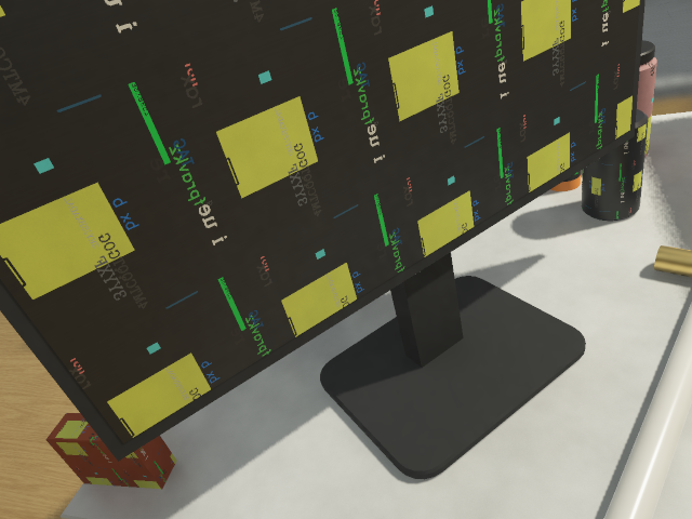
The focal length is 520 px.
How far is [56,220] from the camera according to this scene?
272 mm

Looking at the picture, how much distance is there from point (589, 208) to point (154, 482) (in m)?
0.571

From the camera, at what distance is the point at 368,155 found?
1.199 feet

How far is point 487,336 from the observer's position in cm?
51.8

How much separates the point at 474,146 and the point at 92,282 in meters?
0.294

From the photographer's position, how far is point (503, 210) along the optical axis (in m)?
0.470

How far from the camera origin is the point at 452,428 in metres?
0.441

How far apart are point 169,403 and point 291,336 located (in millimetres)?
95

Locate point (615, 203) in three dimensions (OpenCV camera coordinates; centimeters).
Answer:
(32.1, -6.6, 62.3)

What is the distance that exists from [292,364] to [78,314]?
11.65 inches

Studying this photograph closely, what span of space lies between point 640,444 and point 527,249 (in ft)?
0.968

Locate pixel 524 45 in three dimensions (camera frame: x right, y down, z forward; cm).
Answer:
(14.0, -16.7, 41.0)

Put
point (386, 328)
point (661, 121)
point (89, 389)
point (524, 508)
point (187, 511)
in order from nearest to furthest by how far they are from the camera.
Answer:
point (89, 389) → point (524, 508) → point (187, 511) → point (386, 328) → point (661, 121)

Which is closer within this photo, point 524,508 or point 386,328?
point 524,508

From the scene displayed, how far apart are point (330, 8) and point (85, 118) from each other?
0.500 feet

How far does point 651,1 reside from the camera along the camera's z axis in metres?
0.810

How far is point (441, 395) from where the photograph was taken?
0.472 metres

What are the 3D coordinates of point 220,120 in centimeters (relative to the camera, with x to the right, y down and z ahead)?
(-7.2, -8.0, 29.9)

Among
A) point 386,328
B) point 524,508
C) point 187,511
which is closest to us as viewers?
point 524,508

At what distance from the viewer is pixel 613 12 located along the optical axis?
45.3 centimetres

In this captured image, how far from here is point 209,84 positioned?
11.37 inches

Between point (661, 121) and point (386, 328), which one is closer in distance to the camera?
point (386, 328)
